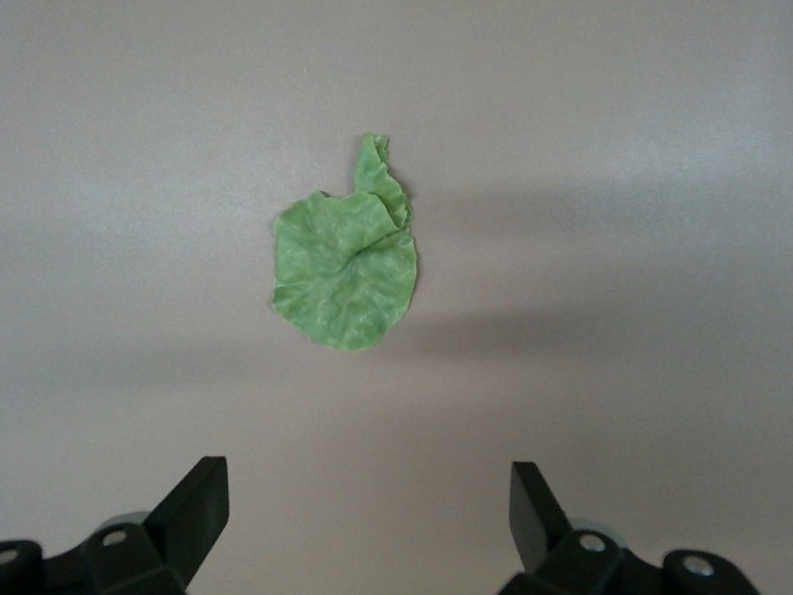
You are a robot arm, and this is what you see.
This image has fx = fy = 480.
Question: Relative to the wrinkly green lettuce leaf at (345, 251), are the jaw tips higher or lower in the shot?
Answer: Lower.

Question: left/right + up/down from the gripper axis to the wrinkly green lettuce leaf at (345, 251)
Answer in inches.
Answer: Left 1.1 inches; up 3.3 inches.

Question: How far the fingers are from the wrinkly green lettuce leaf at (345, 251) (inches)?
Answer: 7.7 inches.

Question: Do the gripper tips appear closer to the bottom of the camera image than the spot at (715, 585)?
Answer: No.

